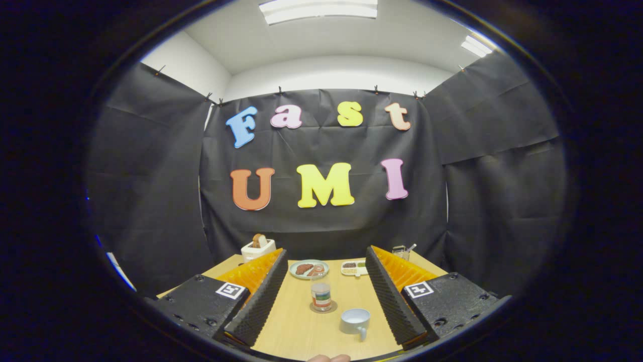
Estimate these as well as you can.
The depth gap between the white toaster located at (x=256, y=253) and the farther point at (x=355, y=163) is 41 cm.
The distance of the round plate located at (x=308, y=269) from the point at (x=301, y=90) is about 144 cm.
Looking through the camera, the small rectangular tray located at (x=354, y=267) is about 73 cm away.
Along the camera's viewing axis, the round plate located at (x=308, y=269) is 73 cm out.
The camera is separated from the point at (x=301, y=90) by 112 cm.
Seen from the camera, of the round coaster located at (x=333, y=306) and the point at (x=377, y=284) the further one is the round coaster located at (x=333, y=306).
From the viewpoint of this photo, the point at (x=283, y=96) is 112 cm away.
